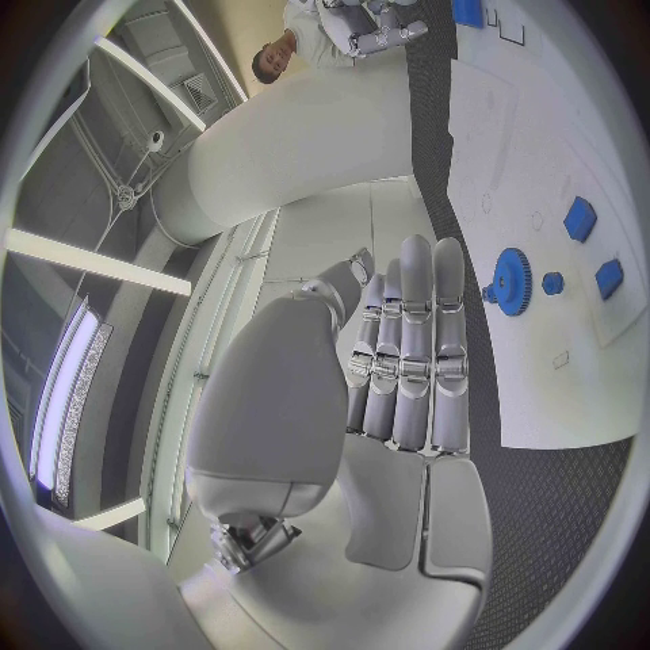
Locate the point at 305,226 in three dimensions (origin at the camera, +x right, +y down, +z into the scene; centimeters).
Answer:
(-19.3, -67.5, 145.4)

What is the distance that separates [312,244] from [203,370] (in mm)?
1258

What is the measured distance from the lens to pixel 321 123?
0.80m

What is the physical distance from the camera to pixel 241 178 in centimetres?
107.8

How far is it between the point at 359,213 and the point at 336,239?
272mm

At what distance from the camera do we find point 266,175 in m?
1.08

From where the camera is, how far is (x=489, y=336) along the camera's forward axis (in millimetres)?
211

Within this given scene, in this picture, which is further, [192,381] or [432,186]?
[192,381]

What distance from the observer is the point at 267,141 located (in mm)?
884

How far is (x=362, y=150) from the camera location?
3.026 ft

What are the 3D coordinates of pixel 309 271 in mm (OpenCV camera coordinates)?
(-135, -317, 1284)

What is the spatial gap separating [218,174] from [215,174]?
0.077ft

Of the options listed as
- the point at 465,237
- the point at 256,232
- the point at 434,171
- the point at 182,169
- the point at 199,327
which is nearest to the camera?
the point at 465,237

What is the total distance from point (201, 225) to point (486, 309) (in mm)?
1984

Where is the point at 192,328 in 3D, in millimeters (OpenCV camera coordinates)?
(-1167, 10, 1337)

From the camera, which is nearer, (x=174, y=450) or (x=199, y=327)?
(x=174, y=450)

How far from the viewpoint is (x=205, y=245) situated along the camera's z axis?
163.2 centimetres

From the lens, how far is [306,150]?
0.95m

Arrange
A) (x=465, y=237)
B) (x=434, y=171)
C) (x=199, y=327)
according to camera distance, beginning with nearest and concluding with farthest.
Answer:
(x=465, y=237), (x=434, y=171), (x=199, y=327)

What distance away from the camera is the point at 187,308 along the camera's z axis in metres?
1.24

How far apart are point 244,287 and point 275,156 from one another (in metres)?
1.18

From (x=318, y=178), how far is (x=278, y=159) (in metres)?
0.30
